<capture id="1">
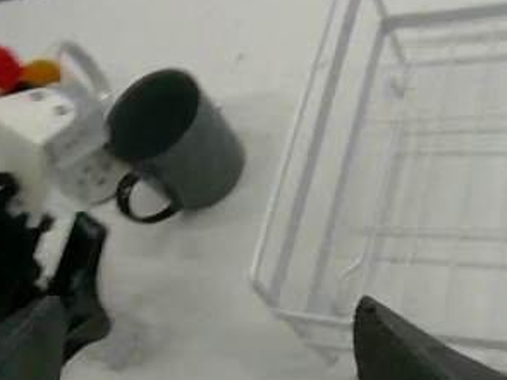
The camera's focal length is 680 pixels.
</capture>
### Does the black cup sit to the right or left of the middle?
left

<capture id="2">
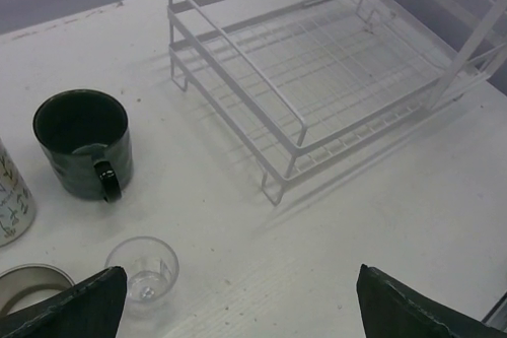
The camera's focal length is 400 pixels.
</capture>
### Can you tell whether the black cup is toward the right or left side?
left

